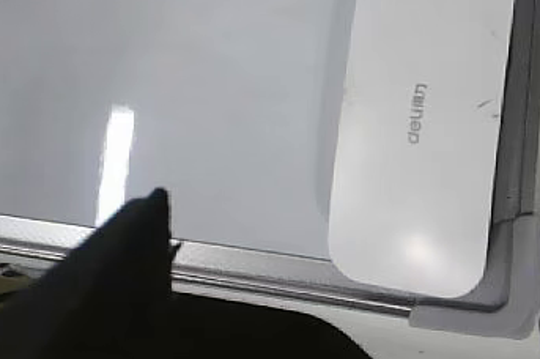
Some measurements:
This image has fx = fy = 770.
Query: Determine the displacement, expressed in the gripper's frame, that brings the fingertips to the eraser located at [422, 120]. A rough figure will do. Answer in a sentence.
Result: Move 0.03 metres to the right, 0.06 metres down and 0.16 metres forward.
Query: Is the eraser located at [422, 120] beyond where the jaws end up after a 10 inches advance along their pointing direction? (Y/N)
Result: N
